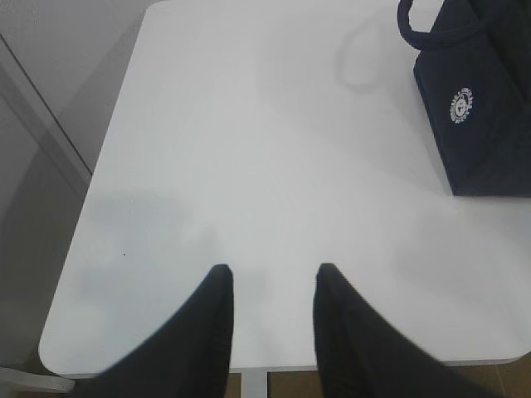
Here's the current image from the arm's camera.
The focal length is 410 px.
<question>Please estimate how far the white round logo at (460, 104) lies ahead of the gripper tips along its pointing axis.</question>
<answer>approximately 0.258 m</answer>
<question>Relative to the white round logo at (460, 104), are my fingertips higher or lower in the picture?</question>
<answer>lower</answer>
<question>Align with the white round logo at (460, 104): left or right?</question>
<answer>right</answer>
